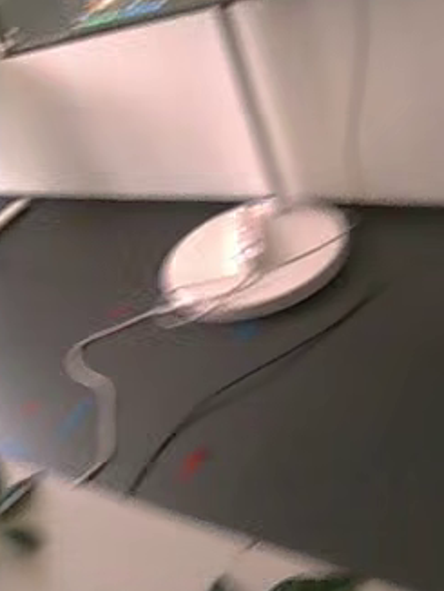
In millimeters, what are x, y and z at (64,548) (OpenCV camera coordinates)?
(-125, 198, 567)

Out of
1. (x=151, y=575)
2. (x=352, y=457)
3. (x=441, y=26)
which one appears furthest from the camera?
(x=441, y=26)

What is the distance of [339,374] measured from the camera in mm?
1711

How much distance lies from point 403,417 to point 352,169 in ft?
2.881

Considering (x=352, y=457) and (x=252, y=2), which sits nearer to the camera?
(x=352, y=457)

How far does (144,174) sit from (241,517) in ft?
4.877

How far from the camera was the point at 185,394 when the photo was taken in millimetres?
1805

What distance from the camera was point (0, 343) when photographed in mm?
2217

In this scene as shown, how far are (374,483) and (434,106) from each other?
100.8 cm

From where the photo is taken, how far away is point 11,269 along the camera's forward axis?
101.62 inches

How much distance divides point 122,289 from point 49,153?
32.97 inches

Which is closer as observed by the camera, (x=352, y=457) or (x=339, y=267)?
(x=352, y=457)

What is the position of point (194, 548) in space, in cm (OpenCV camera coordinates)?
(-2.1, 18.3, 53.7)

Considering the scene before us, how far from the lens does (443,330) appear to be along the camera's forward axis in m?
1.731

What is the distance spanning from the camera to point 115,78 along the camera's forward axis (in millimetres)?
2345

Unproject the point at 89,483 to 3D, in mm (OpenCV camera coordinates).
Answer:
(-305, 427, 1647)

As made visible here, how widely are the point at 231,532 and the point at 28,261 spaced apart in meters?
1.483

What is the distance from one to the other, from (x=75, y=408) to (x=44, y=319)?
473 millimetres

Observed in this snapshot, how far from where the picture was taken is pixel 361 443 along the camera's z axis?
5.051 feet

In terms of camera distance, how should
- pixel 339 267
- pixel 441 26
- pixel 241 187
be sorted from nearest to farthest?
pixel 441 26
pixel 339 267
pixel 241 187

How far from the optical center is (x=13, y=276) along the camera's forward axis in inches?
99.94

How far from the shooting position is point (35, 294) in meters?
2.390

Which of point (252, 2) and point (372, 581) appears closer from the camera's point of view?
point (372, 581)
